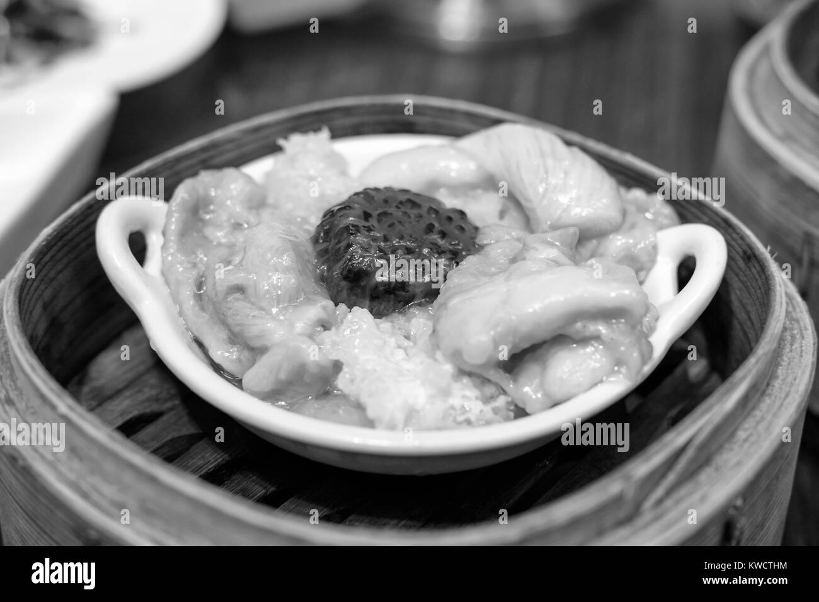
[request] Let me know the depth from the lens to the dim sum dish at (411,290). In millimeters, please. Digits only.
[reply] 284
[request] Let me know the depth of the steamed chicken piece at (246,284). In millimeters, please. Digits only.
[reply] 286
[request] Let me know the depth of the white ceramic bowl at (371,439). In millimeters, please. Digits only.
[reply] 256
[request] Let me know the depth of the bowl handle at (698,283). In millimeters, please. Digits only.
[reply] 291
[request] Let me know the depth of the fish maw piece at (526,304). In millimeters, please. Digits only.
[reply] 263
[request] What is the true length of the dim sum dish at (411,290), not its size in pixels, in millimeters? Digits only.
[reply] 135
